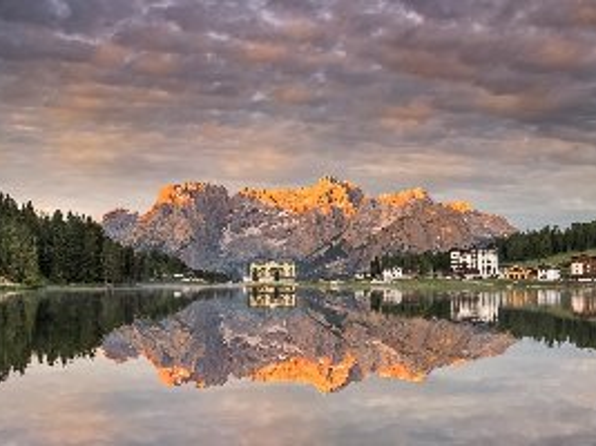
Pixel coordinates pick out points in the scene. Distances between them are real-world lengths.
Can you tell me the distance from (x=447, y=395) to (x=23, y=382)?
16958 millimetres

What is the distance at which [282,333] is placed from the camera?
249 feet

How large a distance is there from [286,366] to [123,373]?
27.4 ft

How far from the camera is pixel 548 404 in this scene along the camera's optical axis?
33770 millimetres

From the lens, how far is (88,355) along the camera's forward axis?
53.0m

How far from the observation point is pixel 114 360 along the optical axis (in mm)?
51015

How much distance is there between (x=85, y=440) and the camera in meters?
26.5

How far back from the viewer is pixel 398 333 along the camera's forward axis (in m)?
73.1

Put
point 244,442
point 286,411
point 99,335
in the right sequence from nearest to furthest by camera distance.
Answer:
point 244,442, point 286,411, point 99,335

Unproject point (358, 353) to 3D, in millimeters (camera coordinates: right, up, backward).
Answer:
(3425, -7405, -55250)

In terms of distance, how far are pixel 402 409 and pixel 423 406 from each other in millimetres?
853

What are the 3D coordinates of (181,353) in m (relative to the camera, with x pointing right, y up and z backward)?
(-6.63, -7.48, -56.25)

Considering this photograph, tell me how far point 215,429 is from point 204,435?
126 cm

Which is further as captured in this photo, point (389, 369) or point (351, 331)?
point (351, 331)

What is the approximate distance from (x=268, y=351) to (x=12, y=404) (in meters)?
26.7

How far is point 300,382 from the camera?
134ft

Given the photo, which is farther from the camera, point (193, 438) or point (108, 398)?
point (108, 398)

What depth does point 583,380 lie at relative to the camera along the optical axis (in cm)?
4108

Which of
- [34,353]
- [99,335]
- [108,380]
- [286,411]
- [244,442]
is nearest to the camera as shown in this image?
[244,442]

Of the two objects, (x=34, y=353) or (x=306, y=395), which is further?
(x=34, y=353)

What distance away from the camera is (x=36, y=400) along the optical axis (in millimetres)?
34518

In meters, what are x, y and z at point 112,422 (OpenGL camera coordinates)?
(-5.61, -6.07, -29.91)

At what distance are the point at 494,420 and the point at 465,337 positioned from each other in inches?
1511
